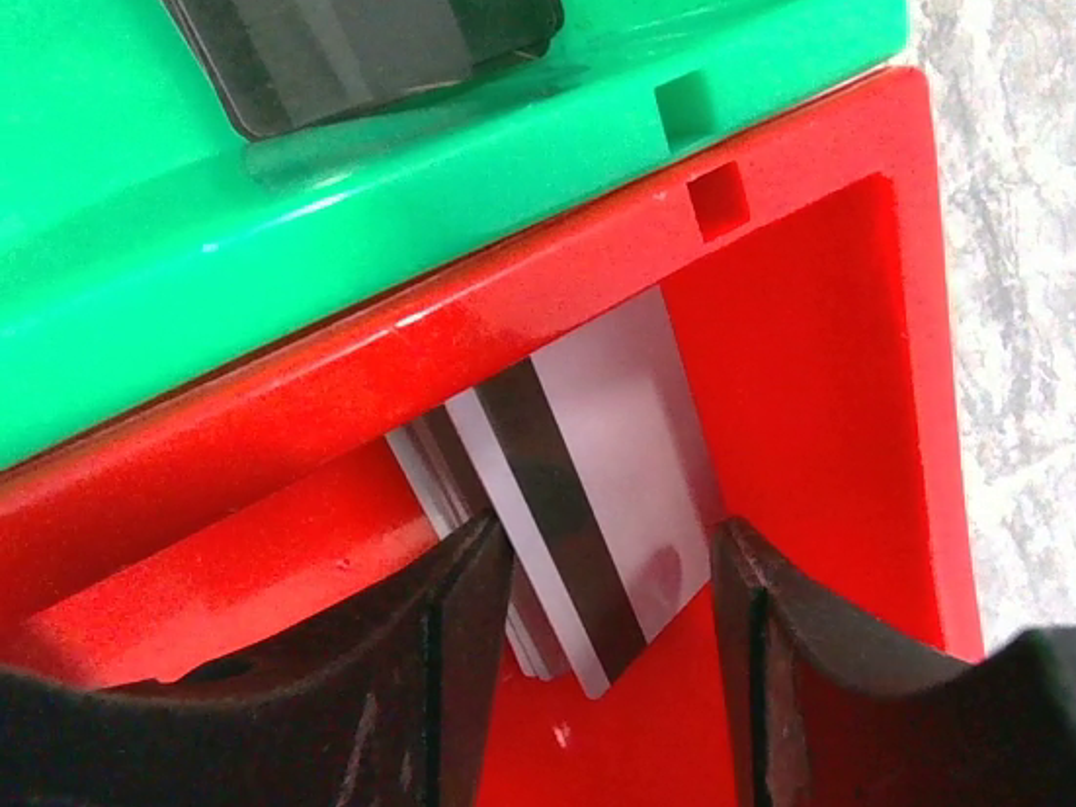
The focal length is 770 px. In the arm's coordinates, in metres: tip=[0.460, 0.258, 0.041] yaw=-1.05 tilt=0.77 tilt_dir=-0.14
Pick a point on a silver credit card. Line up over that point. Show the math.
Silver credit card: pixel (606, 471)
Going straight down, the gripper lands at: (603, 506)
Offset right in the image ≈ 0.002 m
Offset up in the image ≈ 0.007 m
Image right, in the arm's axes = (cos(yaw), sin(yaw)) = (cos(-1.05), sin(-1.05)) = (0.498, -0.867)
Image up, in the arm's axes = (-sin(yaw), cos(yaw)) = (0.867, 0.498)
Move = offset right * image right + offset up * image up = 0.002 * (0.498, -0.867) + 0.007 * (0.867, 0.498) = (0.007, 0.002) m
Goal = tip + move = (0.460, 0.258) + (0.007, 0.002) = (0.467, 0.260) m
Length of the move = sqrt(0.007^2 + 0.002^2) = 0.007 m
Lined up before the move (within 0.02 m)? 0.007 < 0.02, so yes
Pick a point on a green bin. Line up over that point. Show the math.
Green bin: pixel (487, 186)
Going straight down, the gripper lands at: (603, 506)
Offset right in the image ≈ -0.042 m
Offset up in the image ≈ 0.061 m
Image right, in the arm's axes = (cos(yaw), sin(yaw)) = (cos(-1.05), sin(-1.05)) = (0.498, -0.867)
Image up, in the arm's axes = (-sin(yaw), cos(yaw)) = (0.867, 0.498)
Move = offset right * image right + offset up * image up = -0.042 * (0.498, -0.867) + 0.061 * (0.867, 0.498) = (0.032, 0.067) m
Goal = tip + move = (0.460, 0.258) + (0.032, 0.067) = (0.492, 0.325) m
Length of the move = sqrt(0.032^2 + 0.067^2) = 0.074 m
Lined up before the move (within 0.02 m)? 0.074 >= 0.02, so no
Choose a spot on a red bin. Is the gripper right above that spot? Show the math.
Red bin: pixel (821, 364)
Going straight down, the gripper lands at: (603, 506)
Offset right in the image ≈ 0.021 m
Offset up in the image ≈ 0.034 m
Image right, in the arm's axes = (cos(yaw), sin(yaw)) = (cos(-1.05), sin(-1.05)) = (0.498, -0.867)
Image up, in the arm's axes = (-sin(yaw), cos(yaw)) = (0.867, 0.498)
Move = offset right * image right + offset up * image up = 0.021 * (0.498, -0.867) + 0.034 * (0.867, 0.498) = (0.040, -0.001) m
Goal = tip + move = (0.460, 0.258) + (0.040, -0.001) = (0.500, 0.257) m
Length of the move = sqrt(0.040^2 + (-0.001)^2) = 0.040 m
Lined up (within 0.02 m)? 0.040 >= 0.02, so no
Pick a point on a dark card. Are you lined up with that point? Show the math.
Dark card: pixel (354, 28)
Going straight down, the gripper lands at: (603, 506)
Offset right in the image ≈ -0.040 m
Offset up in the image ≈ 0.084 m
Image right, in the arm's axes = (cos(yaw), sin(yaw)) = (cos(-1.05), sin(-1.05)) = (0.498, -0.867)
Image up, in the arm's axes = (-sin(yaw), cos(yaw)) = (0.867, 0.498)
Move = offset right * image right + offset up * image up = -0.040 * (0.498, -0.867) + 0.084 * (0.867, 0.498) = (0.053, 0.077) m
Goal = tip + move = (0.460, 0.258) + (0.053, 0.077) = (0.513, 0.335) m
Length of the move = sqrt(0.053^2 + 0.077^2) = 0.093 m
Lined up (within 0.02 m)? 0.093 >= 0.02, so no
